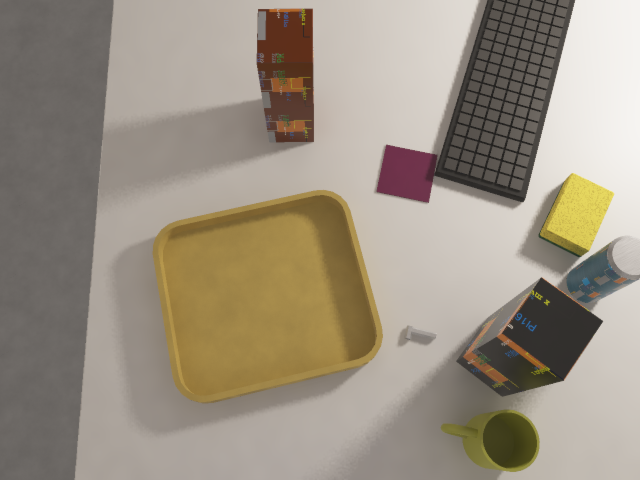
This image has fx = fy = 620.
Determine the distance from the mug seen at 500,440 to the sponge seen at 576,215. 31.6 cm
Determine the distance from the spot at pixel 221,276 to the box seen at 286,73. 28.4 cm
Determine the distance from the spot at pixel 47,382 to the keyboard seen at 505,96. 143.9 cm
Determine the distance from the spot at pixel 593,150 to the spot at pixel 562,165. 5.4 cm
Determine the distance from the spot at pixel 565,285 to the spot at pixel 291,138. 43.1 cm
